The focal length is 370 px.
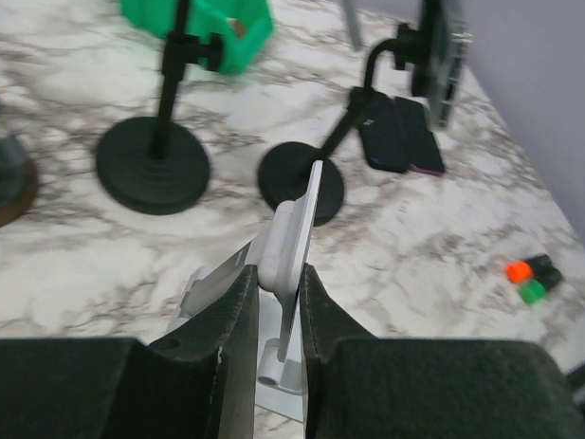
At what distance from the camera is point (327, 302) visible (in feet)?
0.34

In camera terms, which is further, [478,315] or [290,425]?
[478,315]

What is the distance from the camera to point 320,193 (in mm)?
435

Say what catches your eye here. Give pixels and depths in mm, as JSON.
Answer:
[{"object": "small grey stand", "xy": [295, 223], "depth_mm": 135}]

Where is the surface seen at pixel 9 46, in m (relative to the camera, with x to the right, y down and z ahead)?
(-0.289, -0.177, 0.385)

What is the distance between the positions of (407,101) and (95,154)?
47.8 cm

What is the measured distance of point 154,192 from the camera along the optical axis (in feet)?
1.16

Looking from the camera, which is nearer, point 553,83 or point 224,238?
point 224,238

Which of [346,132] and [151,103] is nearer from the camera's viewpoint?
[346,132]

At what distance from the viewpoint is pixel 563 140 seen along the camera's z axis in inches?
26.99

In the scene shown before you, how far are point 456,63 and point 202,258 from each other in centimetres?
26.3

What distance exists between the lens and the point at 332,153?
390mm

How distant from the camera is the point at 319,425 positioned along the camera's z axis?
3.0 centimetres

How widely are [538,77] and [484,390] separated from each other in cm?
87.7

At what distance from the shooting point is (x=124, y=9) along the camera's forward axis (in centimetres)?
45.9

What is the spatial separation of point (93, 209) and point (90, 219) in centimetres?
1.1

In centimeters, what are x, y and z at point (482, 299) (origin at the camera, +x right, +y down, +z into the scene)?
(24.8, 10.4, 47.8)

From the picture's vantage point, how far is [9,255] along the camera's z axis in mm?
292
